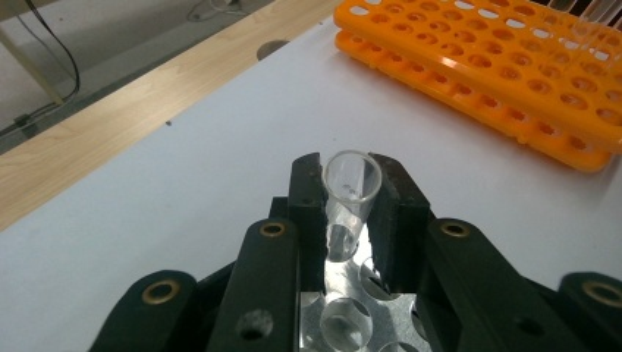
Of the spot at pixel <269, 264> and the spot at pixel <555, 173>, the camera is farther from the spot at pixel <555, 173>.
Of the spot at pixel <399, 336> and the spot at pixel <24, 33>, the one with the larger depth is the spot at pixel <24, 33>.
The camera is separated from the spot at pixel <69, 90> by 1.329 metres.
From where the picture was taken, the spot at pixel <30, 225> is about 0.222 metres away.
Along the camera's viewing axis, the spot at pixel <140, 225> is 0.221 metres out.
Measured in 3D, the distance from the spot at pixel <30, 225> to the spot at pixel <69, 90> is 1.432 metres.
